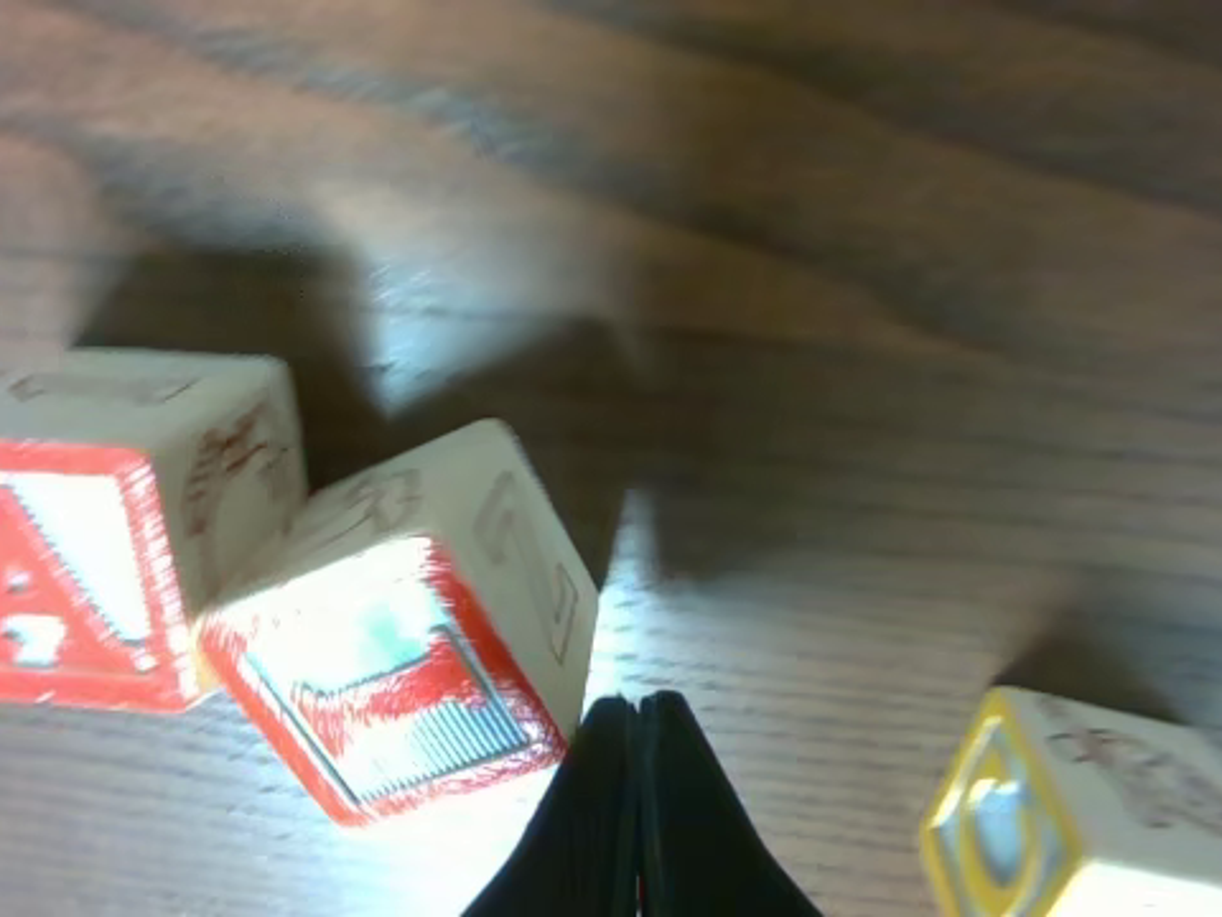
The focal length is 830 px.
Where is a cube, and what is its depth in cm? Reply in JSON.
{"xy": [398, 638], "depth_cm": 8.2}
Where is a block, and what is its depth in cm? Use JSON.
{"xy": [70, 495], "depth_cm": 7.7}
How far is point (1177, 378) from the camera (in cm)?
9.7
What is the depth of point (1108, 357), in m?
0.096
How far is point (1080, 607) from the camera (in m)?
0.109
